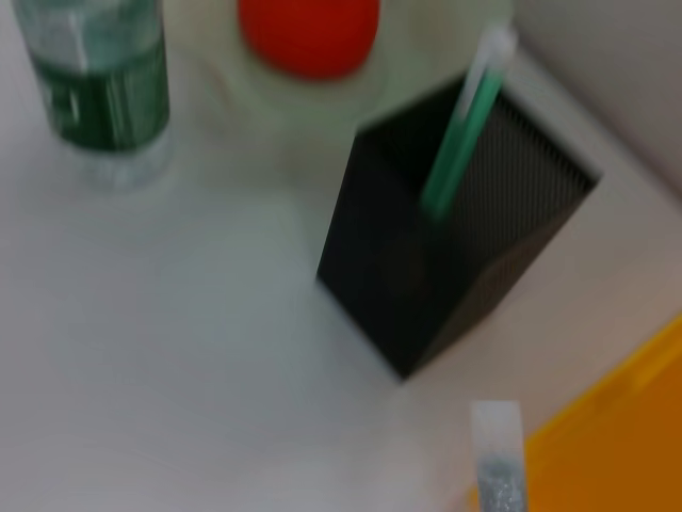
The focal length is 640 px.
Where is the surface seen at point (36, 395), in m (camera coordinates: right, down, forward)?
(-0.136, 0.060, 0.284)

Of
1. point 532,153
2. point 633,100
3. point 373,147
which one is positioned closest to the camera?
point 373,147

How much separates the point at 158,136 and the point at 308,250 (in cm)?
9.5

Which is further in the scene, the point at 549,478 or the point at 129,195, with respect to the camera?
the point at 129,195

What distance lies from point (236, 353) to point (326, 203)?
4.00 inches

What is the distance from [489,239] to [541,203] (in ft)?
0.14

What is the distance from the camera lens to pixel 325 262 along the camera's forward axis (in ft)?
1.04

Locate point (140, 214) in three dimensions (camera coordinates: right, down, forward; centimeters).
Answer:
(-10.8, -2.2, 33.7)

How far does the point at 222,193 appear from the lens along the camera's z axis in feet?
1.16

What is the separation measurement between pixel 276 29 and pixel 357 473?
0.24 meters

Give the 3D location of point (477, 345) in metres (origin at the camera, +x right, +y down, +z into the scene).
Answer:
(0.067, 0.045, 0.334)

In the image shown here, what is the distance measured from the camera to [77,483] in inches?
10.60

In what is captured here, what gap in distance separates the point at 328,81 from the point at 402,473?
23.7 centimetres

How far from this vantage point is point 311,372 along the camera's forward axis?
31.1 centimetres

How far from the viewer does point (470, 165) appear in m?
0.31

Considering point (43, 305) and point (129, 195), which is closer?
point (43, 305)

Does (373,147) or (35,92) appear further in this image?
(35,92)

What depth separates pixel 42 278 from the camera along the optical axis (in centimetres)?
31.0

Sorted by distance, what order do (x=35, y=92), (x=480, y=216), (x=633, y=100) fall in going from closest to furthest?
(x=480, y=216) → (x=35, y=92) → (x=633, y=100)

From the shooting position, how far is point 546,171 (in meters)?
0.27

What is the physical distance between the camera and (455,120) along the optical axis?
0.28 metres

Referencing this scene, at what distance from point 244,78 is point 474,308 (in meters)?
0.21

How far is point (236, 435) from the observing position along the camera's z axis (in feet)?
0.95
